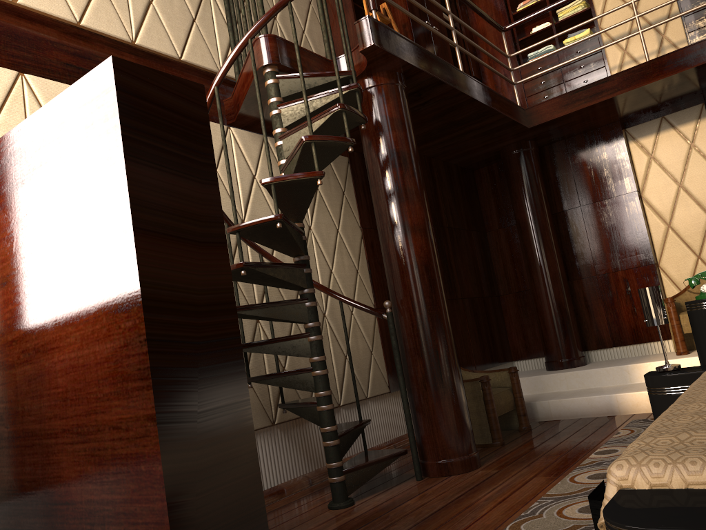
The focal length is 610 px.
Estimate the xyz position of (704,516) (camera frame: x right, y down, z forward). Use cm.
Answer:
(58, 42, 102)

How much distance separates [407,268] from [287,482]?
1353mm

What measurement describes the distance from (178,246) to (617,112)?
4303 mm

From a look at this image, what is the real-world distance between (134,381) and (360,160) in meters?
3.47

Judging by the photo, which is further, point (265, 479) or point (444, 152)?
point (444, 152)

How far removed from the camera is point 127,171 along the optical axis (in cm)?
154

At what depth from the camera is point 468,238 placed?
17.8ft

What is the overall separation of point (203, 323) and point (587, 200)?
4379mm

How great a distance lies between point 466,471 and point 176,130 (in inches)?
89.8

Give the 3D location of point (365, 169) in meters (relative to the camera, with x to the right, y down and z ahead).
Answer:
(0.10, -0.74, 4.77)

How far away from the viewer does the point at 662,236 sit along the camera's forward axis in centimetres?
496

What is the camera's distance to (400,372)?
3205mm

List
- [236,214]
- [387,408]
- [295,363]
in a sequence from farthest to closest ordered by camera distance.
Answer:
[387,408]
[295,363]
[236,214]

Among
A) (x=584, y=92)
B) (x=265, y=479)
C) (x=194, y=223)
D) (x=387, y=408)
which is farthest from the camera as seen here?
(x=584, y=92)

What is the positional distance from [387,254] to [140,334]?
6.60ft

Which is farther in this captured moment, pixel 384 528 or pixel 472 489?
pixel 472 489

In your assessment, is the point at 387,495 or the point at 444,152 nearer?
the point at 387,495

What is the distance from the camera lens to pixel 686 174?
15.9ft

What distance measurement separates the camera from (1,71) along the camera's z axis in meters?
2.61

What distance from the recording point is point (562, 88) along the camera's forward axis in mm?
5513

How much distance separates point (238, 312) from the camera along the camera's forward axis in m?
2.83

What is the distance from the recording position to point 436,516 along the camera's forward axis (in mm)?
2450

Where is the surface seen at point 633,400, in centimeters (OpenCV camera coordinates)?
(181, 88, 396)
